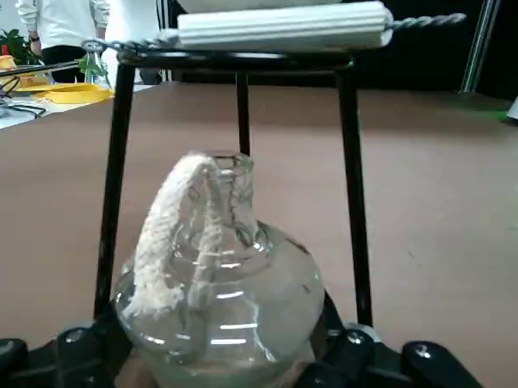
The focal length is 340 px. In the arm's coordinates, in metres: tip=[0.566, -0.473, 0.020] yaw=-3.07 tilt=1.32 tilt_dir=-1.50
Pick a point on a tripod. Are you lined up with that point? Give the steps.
Tripod: pixel (354, 199)
Where the gripper would land if lowered straight down: (226, 294)
Offset right in the picture ≈ 0.044 m
Offset up in the picture ≈ -0.027 m (as if seen from straight overhead; perspective puts the point's pixel above the landing spot)
Picture right, in the arm's axes = (cos(yaw), sin(yaw)) = (cos(-3.07), sin(-3.07)) = (-0.997, -0.072)
Picture up, in the arm's axes = (-sin(yaw), cos(yaw)) = (0.072, -0.997)
Move = offset right × picture right + offset up × picture up = 0.044 × (-0.997, -0.072) + (-0.027) × (0.072, -0.997) = (-0.046, 0.024) m
New position = tip + move = (0.566, -0.473) + (-0.046, 0.024) = (0.520, -0.449) m
Distance to move = √((-0.046)² + 0.024²) = 0.052 m
Lined up (within 0.02 m)? 0.052 ≥ 0.02, so no
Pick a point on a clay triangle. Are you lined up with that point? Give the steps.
Clay triangle: pixel (286, 27)
Where the gripper would land if lowered straight down: (226, 294)
Offset right in the picture ≈ 0.020 m
Offset up in the picture ≈ -0.028 m (as if seen from straight overhead; perspective puts the point's pixel above the landing spot)
Picture right, in the arm's axes = (cos(yaw), sin(yaw)) = (cos(-3.07), sin(-3.07)) = (-0.997, -0.072)
Picture up, in the arm's axes = (-sin(yaw), cos(yaw)) = (0.072, -0.997)
Move = offset right × picture right + offset up × picture up = 0.020 × (-0.997, -0.072) + (-0.028) × (0.072, -0.997) = (-0.022, 0.026) m
New position = tip + move = (0.566, -0.473) + (-0.022, 0.026) = (0.544, -0.447) m
Distance to move = √((-0.022)² + 0.026²) = 0.034 m
Lined up (within 0.02 m)? 0.034 ≥ 0.02, so no
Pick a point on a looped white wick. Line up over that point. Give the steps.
Looped white wick: pixel (161, 243)
Where the gripper would land if lowered straight down: (226, 294)
Offset right in the picture ≈ -0.018 m
Offset up in the picture ≈ -0.036 m (as if seen from straight overhead; perspective puts the point's pixel above the landing spot)
Picture right, in the arm's axes = (cos(yaw), sin(yaw)) = (cos(-3.07), sin(-3.07)) = (-0.997, -0.072)
Picture up, in the arm's axes = (-sin(yaw), cos(yaw)) = (0.072, -0.997)
Move = offset right × picture right + offset up × picture up = -0.018 × (-0.997, -0.072) + (-0.036) × (0.072, -0.997) = (0.015, 0.037) m
New position = tip + move = (0.566, -0.473) + (0.015, 0.037) = (0.581, -0.436) m
Distance to move = √(0.015² + 0.037²) = 0.040 m
Lined up already (within 0.02 m)? 0.040 ≥ 0.02, so no
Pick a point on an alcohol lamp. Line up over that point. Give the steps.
Alcohol lamp: pixel (226, 311)
Where the gripper would land if lowered straight down: (226, 294)
Offset right in the picture ≈ 0.003 m
Offset up in the picture ≈ -0.044 m
Picture right, in the arm's axes = (cos(yaw), sin(yaw)) = (cos(-3.07), sin(-3.07)) = (-0.997, -0.072)
Picture up, in the arm's axes = (-sin(yaw), cos(yaw)) = (0.072, -0.997)
Move = offset right × picture right + offset up × picture up = 0.003 × (-0.997, -0.072) + (-0.044) × (0.072, -0.997) = (-0.006, 0.044) m
New position = tip + move = (0.566, -0.473) + (-0.006, 0.044) = (0.560, -0.429) m
Distance to move = √((-0.006)² + 0.044²) = 0.044 m
Lined up already (within 0.02 m)? 0.044 ≥ 0.02, so no
